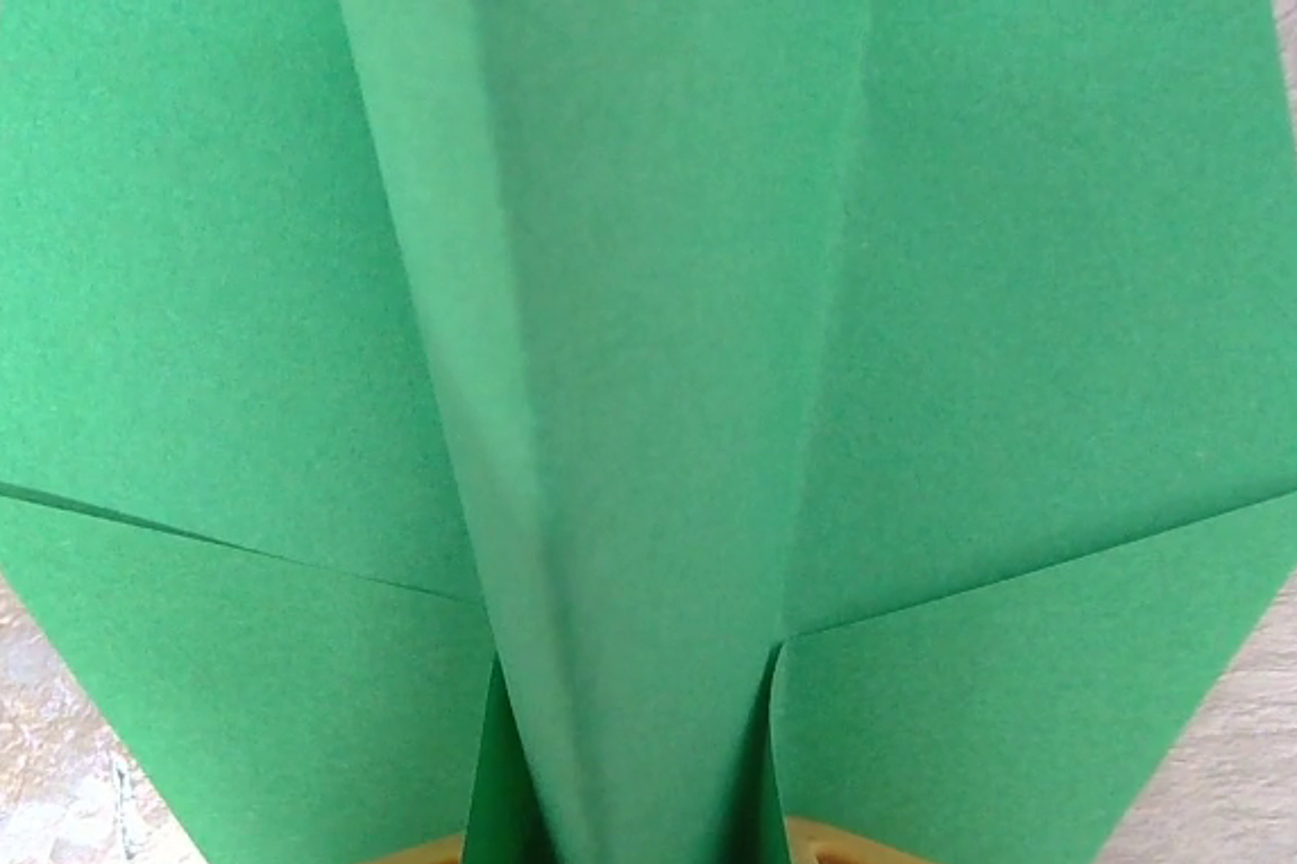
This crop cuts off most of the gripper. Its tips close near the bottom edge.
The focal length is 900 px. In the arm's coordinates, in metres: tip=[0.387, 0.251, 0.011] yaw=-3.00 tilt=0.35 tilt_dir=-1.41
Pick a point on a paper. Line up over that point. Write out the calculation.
Paper: pixel (649, 352)
Where the gripper would land: (642, 861)
Error right in the image ~ 0.000 m
Error up in the image ~ 0.050 m
Image right, in the arm's axes = (cos(yaw), sin(yaw)) = (cos(-3.00), sin(-3.00)) = (-0.990, -0.141)
Image up, in the arm's axes = (-sin(yaw), cos(yaw)) = (0.141, -0.990)
Move = error right * image right + error up * image up = 0.000 * (-0.990, -0.141) + 0.050 * (0.141, -0.990) = (0.007, -0.050) m
Target = tip + move = (0.387, 0.251) + (0.007, -0.050) = (0.394, 0.201) m
Length of the move = sqrt(0.007**2 + (-0.050)**2) = 0.050 m
Lined up already (within 0.02 m)? 0.050 >= 0.02, so no
